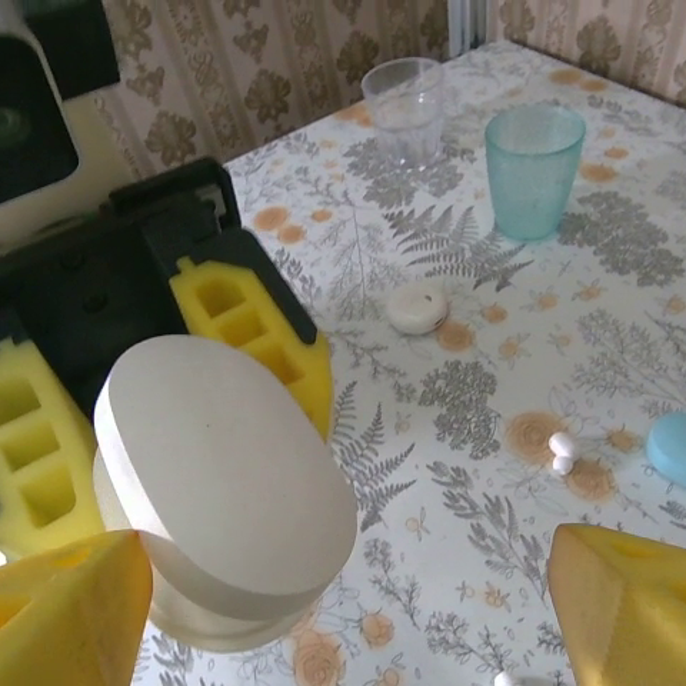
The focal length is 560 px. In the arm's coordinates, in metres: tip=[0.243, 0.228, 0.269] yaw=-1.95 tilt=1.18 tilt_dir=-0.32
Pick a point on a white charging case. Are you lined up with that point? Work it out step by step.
White charging case: at (212, 465)
Spot straight below the gripper: below the image
Gap right in the image ≈ -0.021 m
Gap up in the image ≈ 0.012 m
Image right, in the arm's axes = (cos(yaw), sin(yaw)) = (cos(-1.95), sin(-1.95)) = (-0.370, -0.929)
Image up, in the arm's axes = (-sin(yaw), cos(yaw)) = (0.929, -0.370)
Move = gap right × image right + gap up × image up = -0.021 × (-0.370, -0.929) + 0.012 × (0.929, -0.370) = (0.019, 0.015) m
New position = tip + move = (0.243, 0.228) + (0.019, 0.015) = (0.262, 0.243) m
Distance to move = √(0.019² + 0.015²) = 0.024 m
Lined up (within 0.02 m)? 0.024 ≥ 0.02, so no
